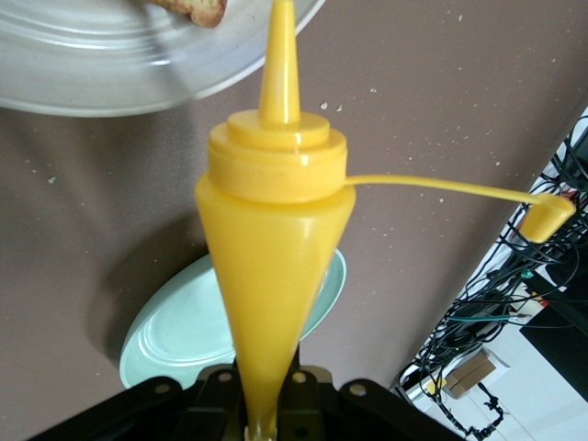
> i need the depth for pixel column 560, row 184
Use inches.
23.1 inches or so.
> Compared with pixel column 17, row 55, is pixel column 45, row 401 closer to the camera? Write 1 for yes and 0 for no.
0
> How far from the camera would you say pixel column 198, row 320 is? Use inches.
Roughly 11.5 inches.
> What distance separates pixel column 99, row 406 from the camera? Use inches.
4.0 inches from the camera.
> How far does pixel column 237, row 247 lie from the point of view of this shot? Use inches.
Looks like 3.3 inches.
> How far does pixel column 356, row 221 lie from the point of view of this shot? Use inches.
Close to 13.2 inches.
